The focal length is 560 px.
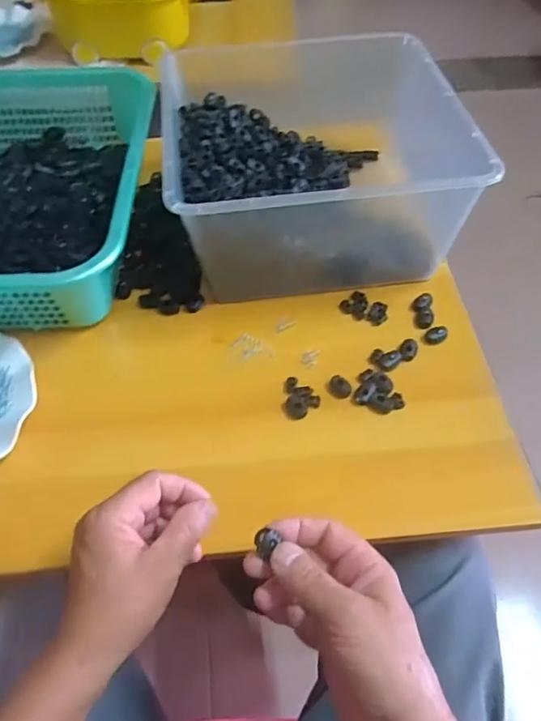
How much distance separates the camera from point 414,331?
0.556m

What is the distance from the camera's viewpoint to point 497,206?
1.508m

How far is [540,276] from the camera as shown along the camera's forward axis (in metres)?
1.464

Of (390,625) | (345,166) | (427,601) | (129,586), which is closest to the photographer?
(390,625)

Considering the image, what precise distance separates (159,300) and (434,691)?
1.417 feet

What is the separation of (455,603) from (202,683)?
20.33 inches

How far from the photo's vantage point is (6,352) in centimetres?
52.8

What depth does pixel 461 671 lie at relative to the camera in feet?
1.397

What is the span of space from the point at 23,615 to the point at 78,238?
0.363m

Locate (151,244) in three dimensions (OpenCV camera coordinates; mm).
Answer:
(-136, -134, 641)

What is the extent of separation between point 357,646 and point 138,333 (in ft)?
1.220

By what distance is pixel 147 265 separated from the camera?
2.038ft

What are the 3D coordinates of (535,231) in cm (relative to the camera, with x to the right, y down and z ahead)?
(68.7, -33.4, 144.3)

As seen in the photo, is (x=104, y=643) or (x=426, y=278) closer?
(x=104, y=643)

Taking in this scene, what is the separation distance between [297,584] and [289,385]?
0.736 ft

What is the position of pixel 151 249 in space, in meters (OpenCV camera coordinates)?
(-0.136, -0.127, 0.636)

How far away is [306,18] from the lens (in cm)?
221.1

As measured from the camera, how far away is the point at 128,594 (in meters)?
0.337

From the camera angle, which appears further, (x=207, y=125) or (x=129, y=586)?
(x=207, y=125)

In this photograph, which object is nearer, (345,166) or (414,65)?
(414,65)

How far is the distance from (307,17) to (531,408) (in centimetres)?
173.2

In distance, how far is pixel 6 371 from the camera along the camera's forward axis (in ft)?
1.703

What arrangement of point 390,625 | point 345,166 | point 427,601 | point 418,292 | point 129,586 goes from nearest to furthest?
1. point 390,625
2. point 129,586
3. point 427,601
4. point 418,292
5. point 345,166
